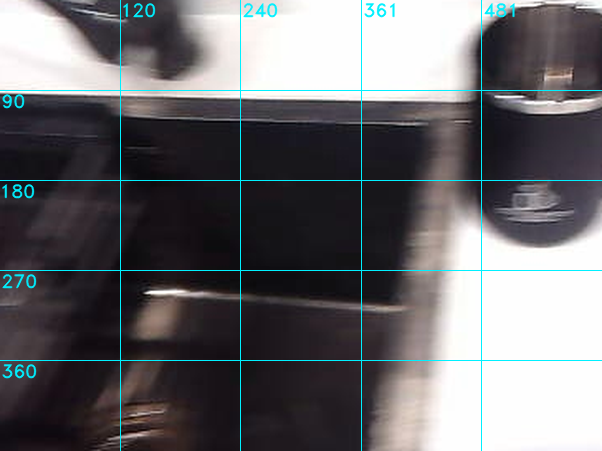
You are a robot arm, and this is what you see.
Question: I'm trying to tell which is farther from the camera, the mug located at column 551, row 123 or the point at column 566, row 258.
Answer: the point at column 566, row 258

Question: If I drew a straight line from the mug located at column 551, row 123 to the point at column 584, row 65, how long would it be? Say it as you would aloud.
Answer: seven centimetres

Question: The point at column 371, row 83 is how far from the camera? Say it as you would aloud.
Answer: fifty-four centimetres

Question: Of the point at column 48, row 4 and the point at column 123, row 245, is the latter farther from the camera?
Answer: yes

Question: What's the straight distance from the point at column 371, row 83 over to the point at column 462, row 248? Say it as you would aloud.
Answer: seventeen centimetres

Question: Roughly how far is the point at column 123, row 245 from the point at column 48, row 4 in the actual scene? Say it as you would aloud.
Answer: nineteen centimetres

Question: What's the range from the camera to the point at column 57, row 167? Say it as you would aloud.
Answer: fifty-seven centimetres

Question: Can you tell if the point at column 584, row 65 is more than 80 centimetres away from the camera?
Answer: no

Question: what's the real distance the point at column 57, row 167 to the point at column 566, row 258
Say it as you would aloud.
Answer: thirty-seven centimetres

